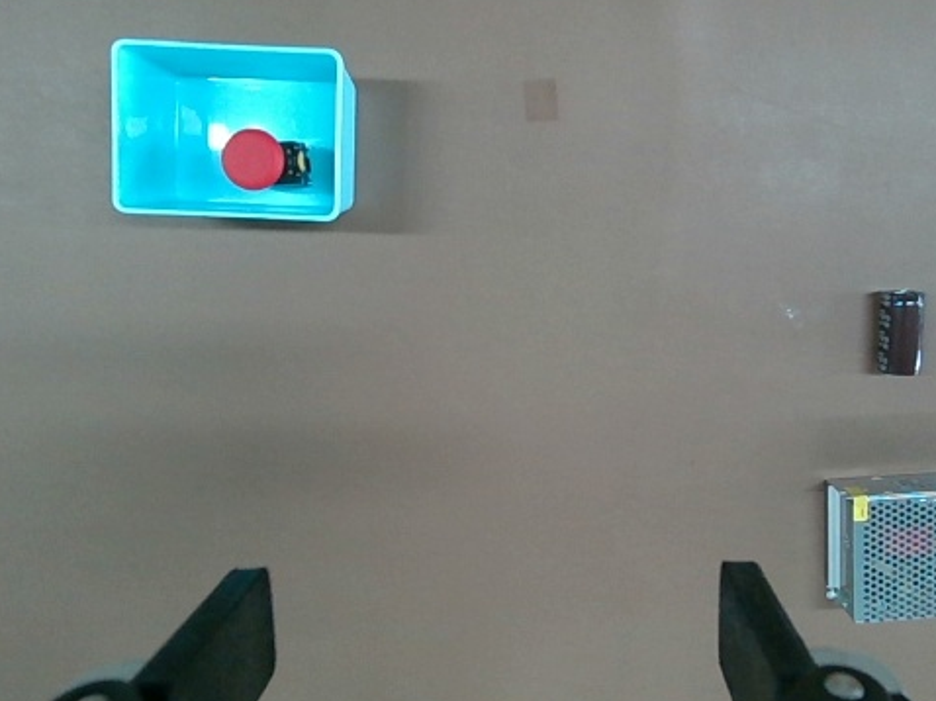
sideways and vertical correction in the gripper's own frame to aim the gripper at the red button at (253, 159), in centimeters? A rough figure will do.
left: 17, up: 12
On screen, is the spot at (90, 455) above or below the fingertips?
above
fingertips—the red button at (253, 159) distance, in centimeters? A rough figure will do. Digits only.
38
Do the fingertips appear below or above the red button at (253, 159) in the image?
below
